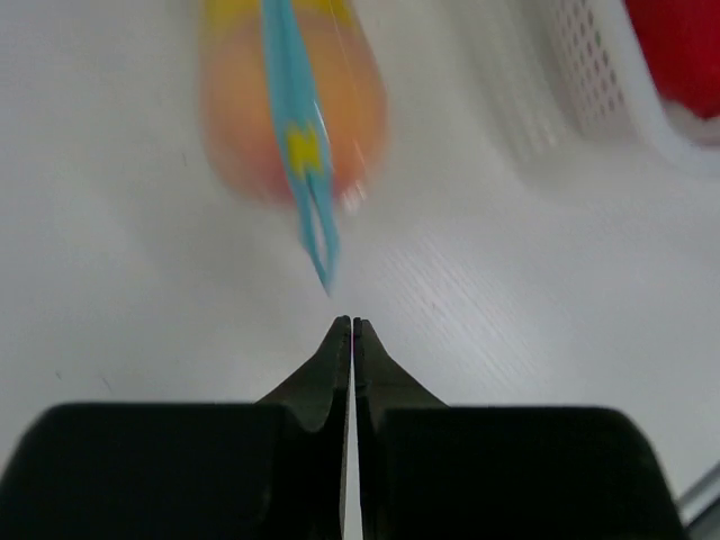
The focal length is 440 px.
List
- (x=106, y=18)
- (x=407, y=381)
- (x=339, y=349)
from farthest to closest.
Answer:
(x=106, y=18)
(x=339, y=349)
(x=407, y=381)

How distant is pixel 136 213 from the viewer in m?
0.279

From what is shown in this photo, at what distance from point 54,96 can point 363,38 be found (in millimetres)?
200

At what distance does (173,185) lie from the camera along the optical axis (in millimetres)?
280

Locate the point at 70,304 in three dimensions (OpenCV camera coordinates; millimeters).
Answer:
(-187, 19, 279)

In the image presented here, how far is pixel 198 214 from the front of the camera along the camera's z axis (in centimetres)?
28.1

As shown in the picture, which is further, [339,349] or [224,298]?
[224,298]

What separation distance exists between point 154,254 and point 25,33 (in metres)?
0.159

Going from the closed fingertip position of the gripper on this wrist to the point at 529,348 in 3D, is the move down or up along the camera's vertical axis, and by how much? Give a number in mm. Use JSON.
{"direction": "down", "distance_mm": 30}

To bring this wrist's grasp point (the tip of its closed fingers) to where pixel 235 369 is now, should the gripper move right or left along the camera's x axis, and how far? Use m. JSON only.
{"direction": "left", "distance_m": 0.080}

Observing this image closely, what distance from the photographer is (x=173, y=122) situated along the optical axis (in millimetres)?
278

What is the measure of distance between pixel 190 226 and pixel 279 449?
0.896 feet

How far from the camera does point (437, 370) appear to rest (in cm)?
29.0

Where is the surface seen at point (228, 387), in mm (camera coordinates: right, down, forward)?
(-86, 74, 285)

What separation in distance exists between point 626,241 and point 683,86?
0.099m

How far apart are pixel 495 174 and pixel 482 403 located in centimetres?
15.2

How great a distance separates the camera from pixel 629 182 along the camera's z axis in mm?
292

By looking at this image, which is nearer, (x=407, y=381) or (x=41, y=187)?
(x=407, y=381)

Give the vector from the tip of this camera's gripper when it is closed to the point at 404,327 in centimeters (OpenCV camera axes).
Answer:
(3.0, 1.6, 13.9)

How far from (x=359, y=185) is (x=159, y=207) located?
12.9 centimetres

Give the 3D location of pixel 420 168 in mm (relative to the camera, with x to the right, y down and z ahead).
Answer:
(38, -69, 286)

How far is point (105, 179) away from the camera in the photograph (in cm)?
27.7

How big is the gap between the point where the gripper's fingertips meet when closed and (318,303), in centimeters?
13.9

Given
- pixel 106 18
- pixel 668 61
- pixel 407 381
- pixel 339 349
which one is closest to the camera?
pixel 407 381

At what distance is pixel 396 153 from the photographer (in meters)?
0.285

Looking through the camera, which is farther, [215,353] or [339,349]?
[215,353]

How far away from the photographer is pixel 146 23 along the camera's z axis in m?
0.276
